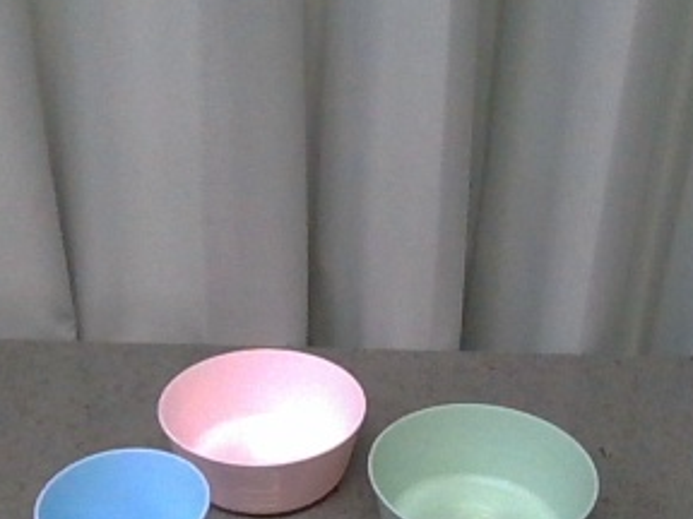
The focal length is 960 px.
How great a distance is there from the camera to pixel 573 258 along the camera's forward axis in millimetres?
690

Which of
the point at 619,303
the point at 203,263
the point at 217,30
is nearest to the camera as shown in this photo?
the point at 217,30

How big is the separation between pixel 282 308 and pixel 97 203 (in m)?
0.151

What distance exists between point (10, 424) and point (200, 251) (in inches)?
6.89

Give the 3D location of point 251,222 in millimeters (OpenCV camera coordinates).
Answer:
(-66, -25, 661)

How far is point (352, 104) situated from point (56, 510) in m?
0.347

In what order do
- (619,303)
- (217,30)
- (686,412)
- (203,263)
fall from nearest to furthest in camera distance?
(217,30)
(686,412)
(203,263)
(619,303)

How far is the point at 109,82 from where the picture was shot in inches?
24.77

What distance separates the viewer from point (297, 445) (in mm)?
586

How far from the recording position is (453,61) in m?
0.615

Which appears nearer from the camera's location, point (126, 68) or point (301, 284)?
point (126, 68)

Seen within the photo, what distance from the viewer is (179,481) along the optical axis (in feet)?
1.439

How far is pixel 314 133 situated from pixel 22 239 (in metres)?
0.215

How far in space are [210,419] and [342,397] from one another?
84mm

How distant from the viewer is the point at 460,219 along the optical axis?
0.673 meters

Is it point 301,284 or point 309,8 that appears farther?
point 301,284

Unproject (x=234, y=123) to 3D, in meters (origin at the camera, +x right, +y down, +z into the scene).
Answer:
(-0.073, -0.086, 0.627)

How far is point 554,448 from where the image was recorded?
52.5 centimetres

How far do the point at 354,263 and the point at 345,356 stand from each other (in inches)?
2.70

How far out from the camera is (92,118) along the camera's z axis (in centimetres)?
64.4

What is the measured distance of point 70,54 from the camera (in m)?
0.627

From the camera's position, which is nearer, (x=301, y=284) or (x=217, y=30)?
(x=217, y=30)

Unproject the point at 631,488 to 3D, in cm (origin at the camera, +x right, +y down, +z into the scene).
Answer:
(16.7, 13.5, 55.8)
